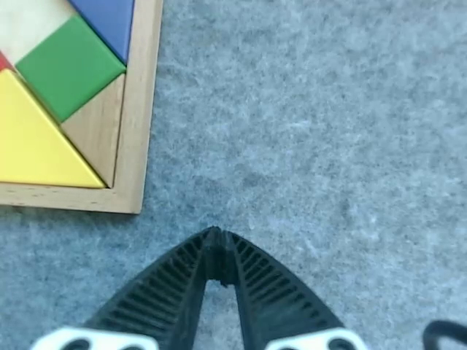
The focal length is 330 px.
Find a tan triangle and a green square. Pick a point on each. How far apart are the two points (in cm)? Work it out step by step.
Tan triangle: pixel (93, 127), depth ≈ 13.5 cm
Green square: pixel (71, 65), depth ≈ 13.8 cm
Difference across the image ≈ 2.8 cm
Depth difference = 13.8 − 13.5 = 0.3 cm
Distance = √(difference across the image² + depth difference²) = √(2.8² + 0.3²) = 2.8 cm
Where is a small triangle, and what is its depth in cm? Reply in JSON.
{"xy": [38, 156], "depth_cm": 13.4}
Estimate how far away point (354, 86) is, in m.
0.14
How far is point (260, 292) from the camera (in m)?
0.09
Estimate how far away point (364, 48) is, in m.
0.14
